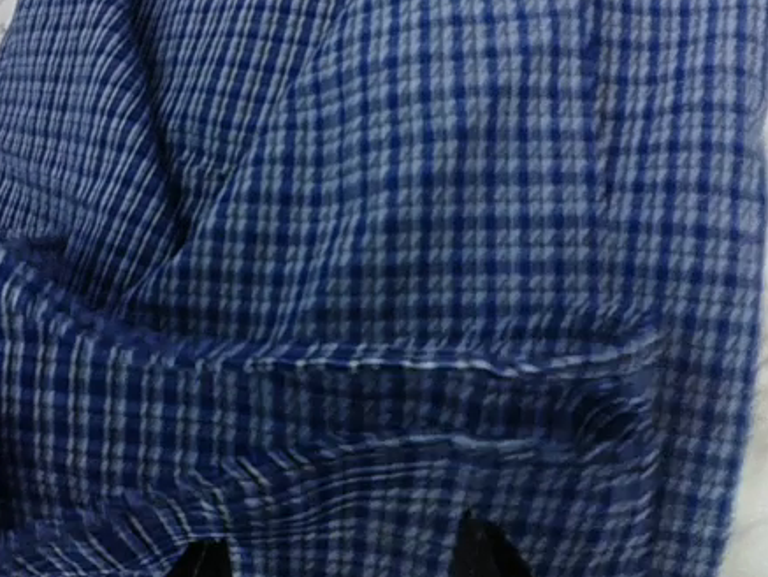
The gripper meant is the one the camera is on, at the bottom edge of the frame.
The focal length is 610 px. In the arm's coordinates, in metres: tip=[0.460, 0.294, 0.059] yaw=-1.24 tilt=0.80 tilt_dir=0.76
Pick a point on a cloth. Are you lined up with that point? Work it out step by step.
Cloth: at (345, 238)
Where the gripper would land if it went straight down: (381, 536)
Offset right in the picture ~ -0.004 m
Offset up in the picture ~ 0.064 m
Picture right, in the arm's axes = (cos(yaw), sin(yaw)) = (cos(-1.24), sin(-1.24)) = (0.325, -0.946)
Picture up, in the arm's axes = (-sin(yaw), cos(yaw)) = (0.946, 0.325)
Move = offset right * picture right + offset up * picture up = -0.004 * (0.325, -0.946) + 0.064 * (0.946, 0.325) = (0.059, 0.025) m
New position = tip + move = (0.460, 0.294) + (0.059, 0.025) = (0.519, 0.319) m
Length of the move = sqrt(0.059**2 + 0.025**2) = 0.064 m
Lined up (within 0.02 m)? 0.064 >= 0.02, so no
